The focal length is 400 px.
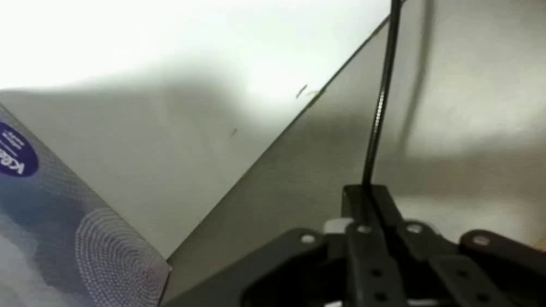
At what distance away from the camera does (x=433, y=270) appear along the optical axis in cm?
9.8

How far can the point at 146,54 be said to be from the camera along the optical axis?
186mm

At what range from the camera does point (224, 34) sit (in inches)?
7.20

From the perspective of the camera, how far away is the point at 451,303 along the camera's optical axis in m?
0.088

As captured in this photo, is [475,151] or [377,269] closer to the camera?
[377,269]

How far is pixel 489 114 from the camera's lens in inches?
7.62

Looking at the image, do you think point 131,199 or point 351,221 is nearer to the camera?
point 351,221

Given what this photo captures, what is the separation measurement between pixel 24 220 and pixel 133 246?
0.057 meters

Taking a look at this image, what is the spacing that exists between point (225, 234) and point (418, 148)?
0.361 ft

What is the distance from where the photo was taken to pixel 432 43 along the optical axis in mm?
184

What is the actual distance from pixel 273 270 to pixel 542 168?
0.572 feet

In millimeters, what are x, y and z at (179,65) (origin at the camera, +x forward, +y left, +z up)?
(187, 42, 40)

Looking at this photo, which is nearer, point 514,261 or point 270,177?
point 514,261

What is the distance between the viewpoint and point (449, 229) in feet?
0.698

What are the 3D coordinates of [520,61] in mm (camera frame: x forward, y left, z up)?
(186, -117, 44)

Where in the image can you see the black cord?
(386, 80)

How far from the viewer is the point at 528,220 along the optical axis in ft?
0.693

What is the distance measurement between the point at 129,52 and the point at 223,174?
0.070 meters
